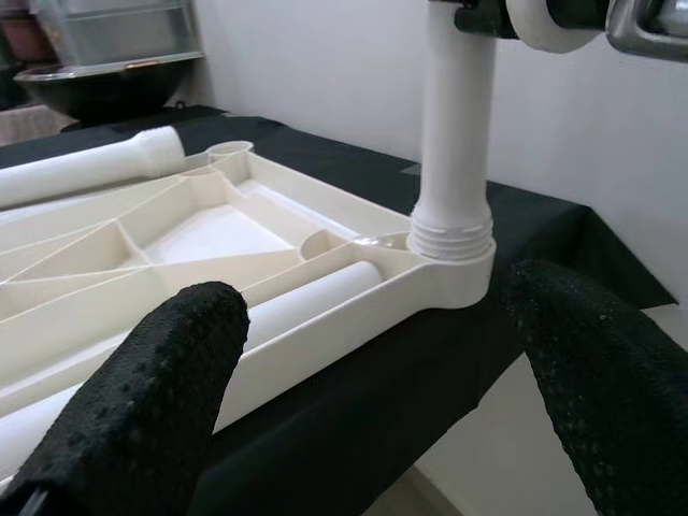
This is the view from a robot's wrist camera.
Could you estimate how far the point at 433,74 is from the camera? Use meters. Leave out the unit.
0.236
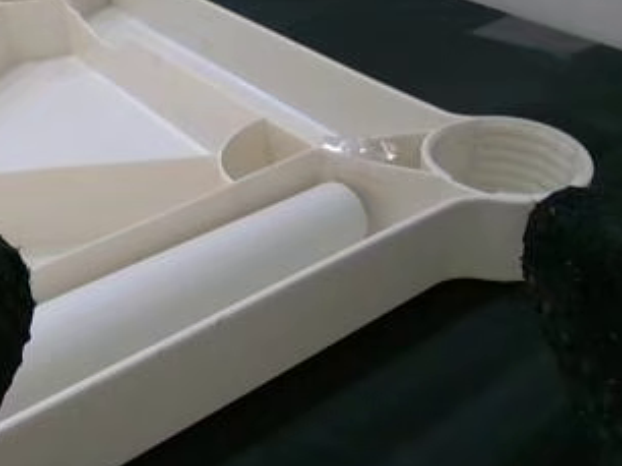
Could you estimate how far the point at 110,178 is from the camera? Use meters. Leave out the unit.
0.280
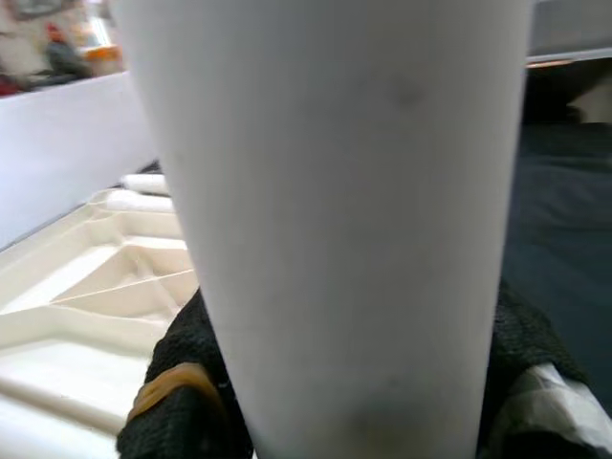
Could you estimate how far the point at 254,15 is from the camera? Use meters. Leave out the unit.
0.040
